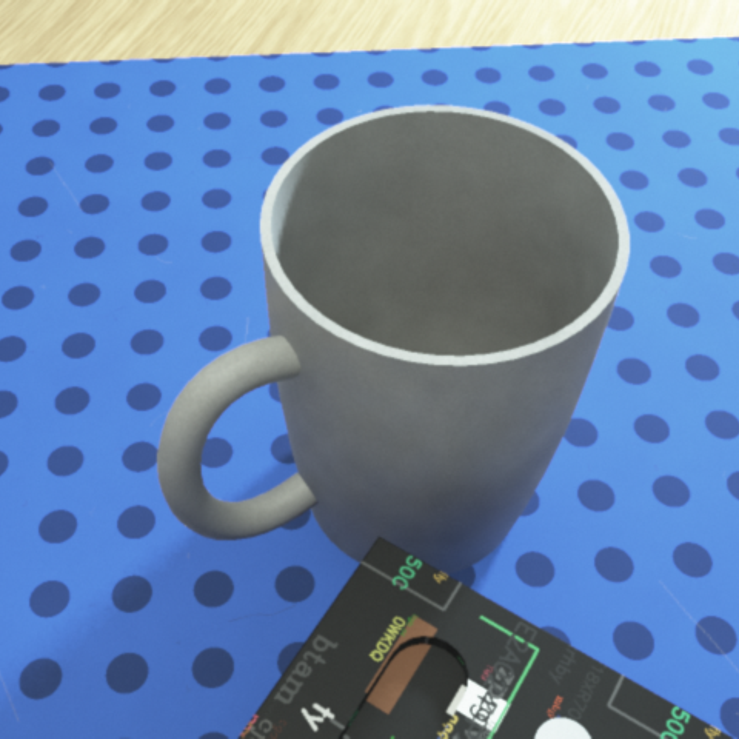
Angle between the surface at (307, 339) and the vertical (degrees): 0
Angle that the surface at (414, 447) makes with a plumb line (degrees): 2
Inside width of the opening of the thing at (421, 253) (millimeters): 75
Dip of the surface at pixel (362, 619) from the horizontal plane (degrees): 0
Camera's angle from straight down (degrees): 38
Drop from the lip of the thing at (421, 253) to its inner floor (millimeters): 97
